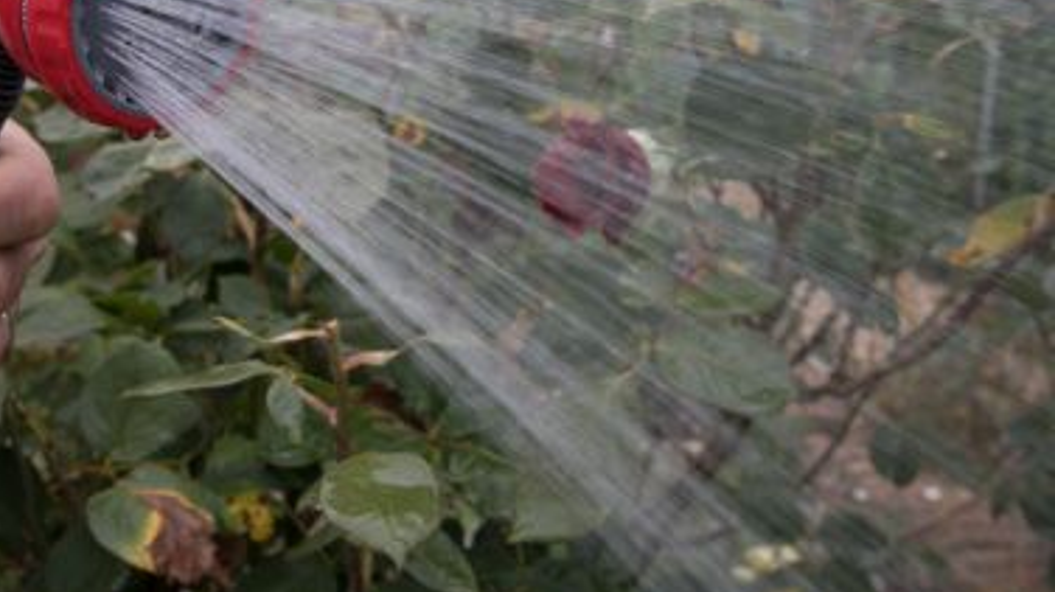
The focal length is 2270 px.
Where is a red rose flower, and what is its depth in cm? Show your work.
Pixel: (593, 178)
Edge pixels: (565, 122), (621, 237)
Size in the image = √((621 − 565)² + (237 − 122)²) = 128 px
True size ≈ 6.0 cm
Depth = focal length × true size / size in the image = 2270 × 6.0 / 128 = 106.4 cm
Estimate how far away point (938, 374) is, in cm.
119.1
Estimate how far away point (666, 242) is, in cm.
110.4
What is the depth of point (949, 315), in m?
1.180
